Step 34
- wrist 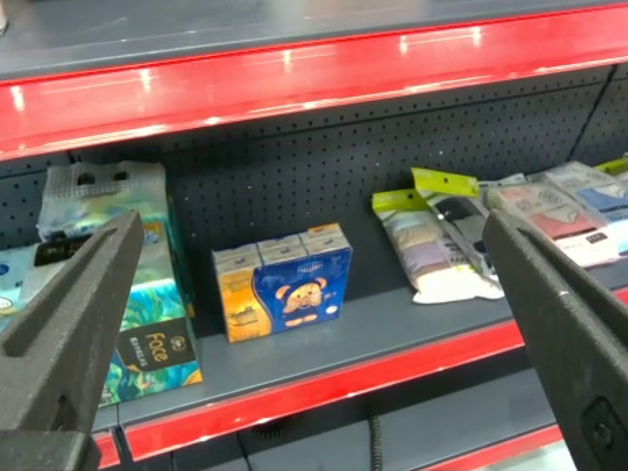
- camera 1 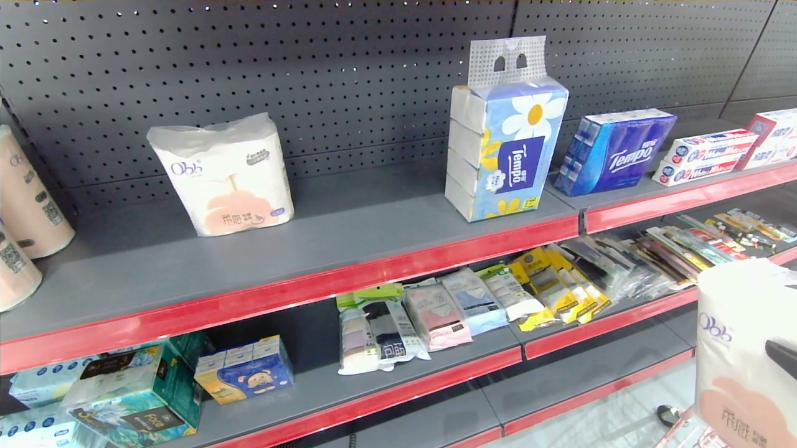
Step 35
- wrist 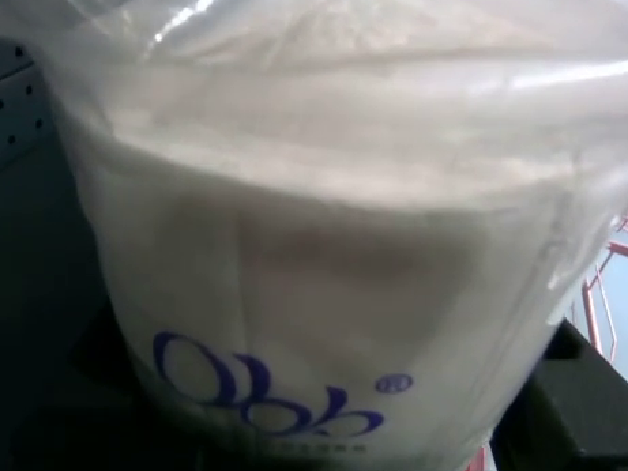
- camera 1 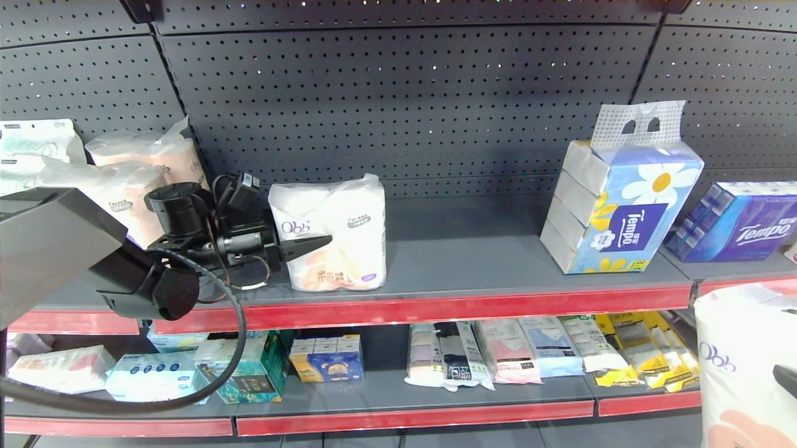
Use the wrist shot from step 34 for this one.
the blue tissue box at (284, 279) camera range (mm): 523
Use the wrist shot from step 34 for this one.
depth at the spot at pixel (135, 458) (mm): 500
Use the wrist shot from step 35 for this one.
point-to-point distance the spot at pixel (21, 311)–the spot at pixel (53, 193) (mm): 90
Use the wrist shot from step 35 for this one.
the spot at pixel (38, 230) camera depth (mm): 251
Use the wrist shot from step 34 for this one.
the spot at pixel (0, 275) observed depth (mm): 536
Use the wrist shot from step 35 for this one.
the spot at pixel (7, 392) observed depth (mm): 184
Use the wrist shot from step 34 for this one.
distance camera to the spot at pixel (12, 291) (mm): 520
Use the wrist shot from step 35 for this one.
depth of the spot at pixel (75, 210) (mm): 268
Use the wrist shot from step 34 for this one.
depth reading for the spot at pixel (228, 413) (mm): 528
